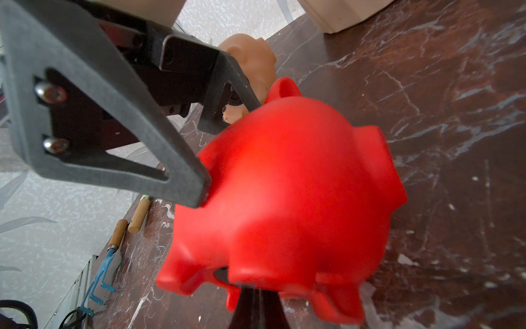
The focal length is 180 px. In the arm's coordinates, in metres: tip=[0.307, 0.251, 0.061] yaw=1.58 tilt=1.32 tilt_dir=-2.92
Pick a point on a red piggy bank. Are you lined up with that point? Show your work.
Red piggy bank: pixel (291, 221)
Going straight down, the gripper lands at: (258, 271)
Offset right in the image ≈ 0.036 m
Offset up in the image ≈ 0.004 m
Image right, in the arm's axes = (cos(yaw), sin(yaw)) = (cos(1.58), sin(1.58)) = (-0.009, 1.000)
Image up, in the arm's axes = (-sin(yaw), cos(yaw)) = (-1.000, -0.009)
Move = offset right · image right + offset up · image up = 0.036 · (-0.009, 1.000) + 0.004 · (-1.000, -0.009) = (-0.004, 0.036) m
New position = tip + move = (0.307, 0.251) + (-0.004, 0.036) = (0.303, 0.287) m
Length of the move = √((-0.004)² + 0.036²) = 0.036 m
Lined up (within 0.02 m)? 0.036 ≥ 0.02, so no
